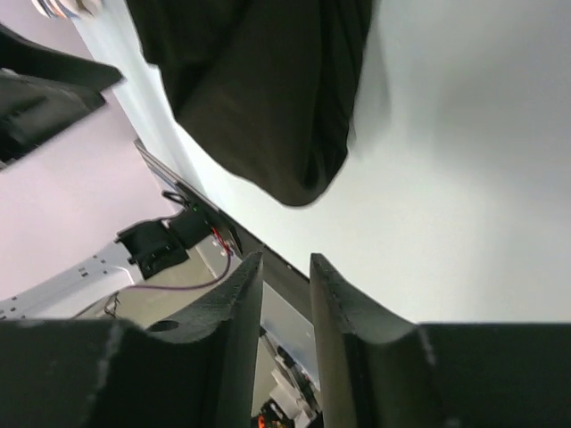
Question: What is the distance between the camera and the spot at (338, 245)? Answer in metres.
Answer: About 0.306 metres from the camera.

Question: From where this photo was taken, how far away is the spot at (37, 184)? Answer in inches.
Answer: 27.8 inches from the camera.

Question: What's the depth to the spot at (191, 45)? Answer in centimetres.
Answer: Looks like 14.9 centimetres.

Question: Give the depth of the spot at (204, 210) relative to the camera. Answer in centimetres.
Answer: The camera is 61.3 centimetres from the spot at (204, 210).

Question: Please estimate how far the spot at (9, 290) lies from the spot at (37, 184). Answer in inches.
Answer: I'd say 10.1 inches.

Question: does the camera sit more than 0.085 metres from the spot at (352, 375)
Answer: no

